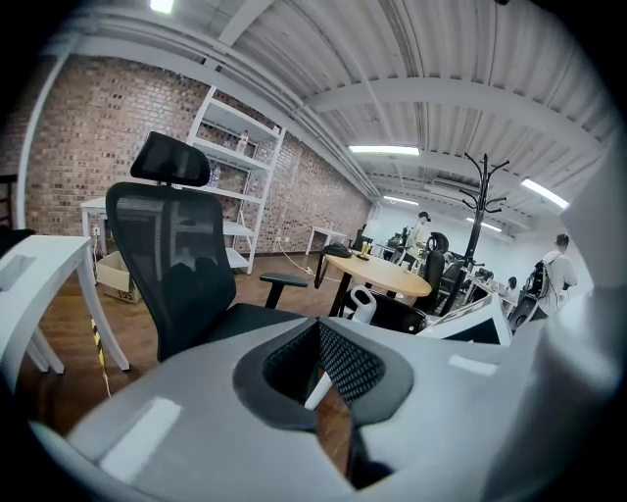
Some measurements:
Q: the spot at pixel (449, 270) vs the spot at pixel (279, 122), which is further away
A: Looks like the spot at pixel (449, 270).
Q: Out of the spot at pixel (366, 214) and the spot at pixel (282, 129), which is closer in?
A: The spot at pixel (282, 129) is nearer.
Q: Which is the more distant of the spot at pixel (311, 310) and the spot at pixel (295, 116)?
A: Farther: the spot at pixel (295, 116)
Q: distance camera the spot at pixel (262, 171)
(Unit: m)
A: Close to 2.08 m.
